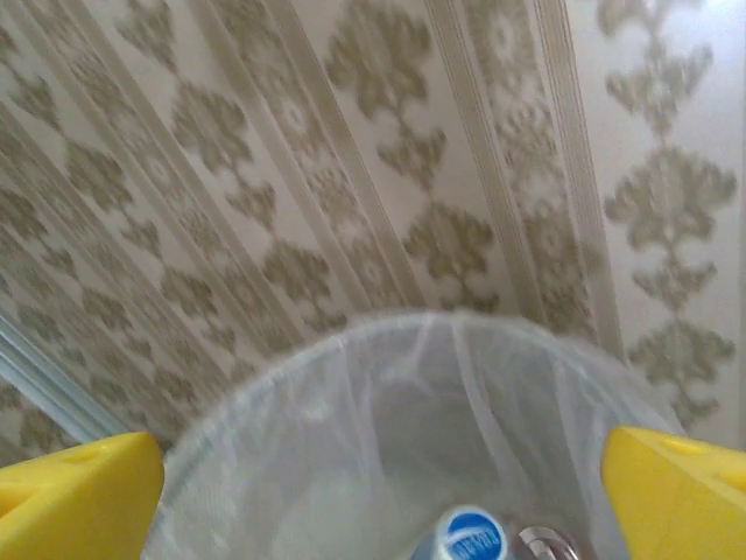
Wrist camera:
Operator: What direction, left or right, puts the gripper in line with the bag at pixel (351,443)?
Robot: The answer is left.
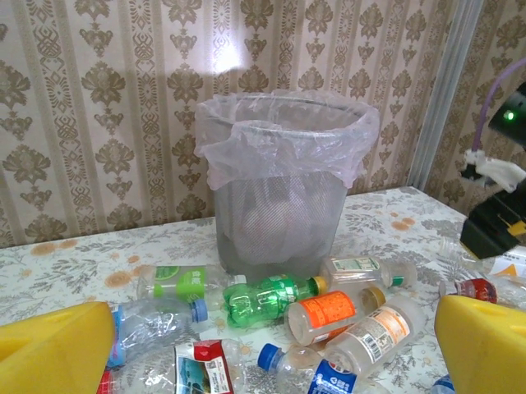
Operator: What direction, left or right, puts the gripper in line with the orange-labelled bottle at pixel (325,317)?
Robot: The answer is right.
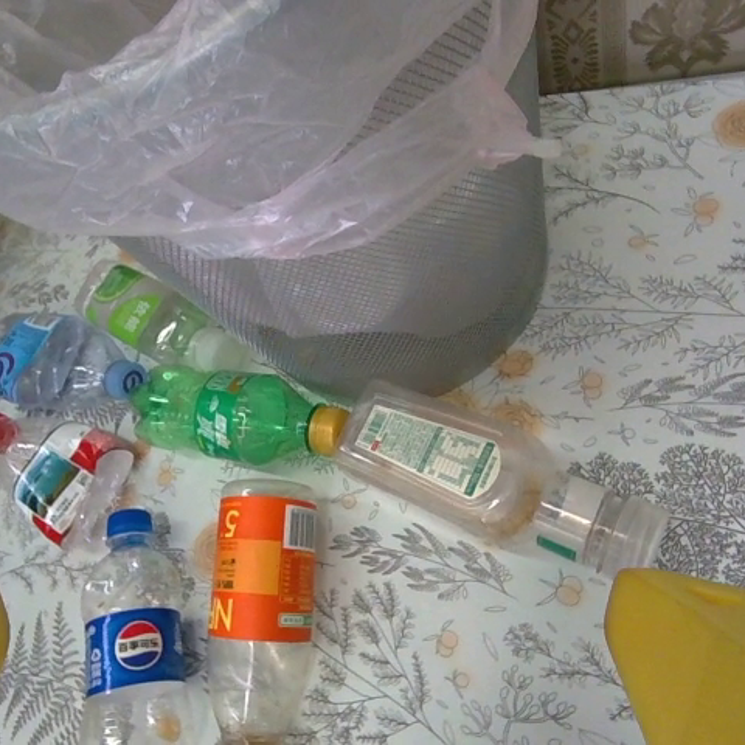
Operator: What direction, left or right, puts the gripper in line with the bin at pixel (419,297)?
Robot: The answer is right.
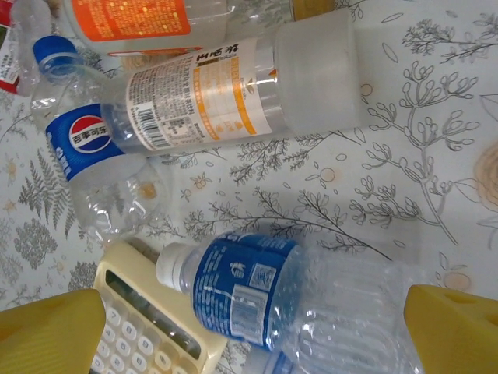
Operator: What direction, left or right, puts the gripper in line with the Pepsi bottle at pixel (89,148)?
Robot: The answer is left.
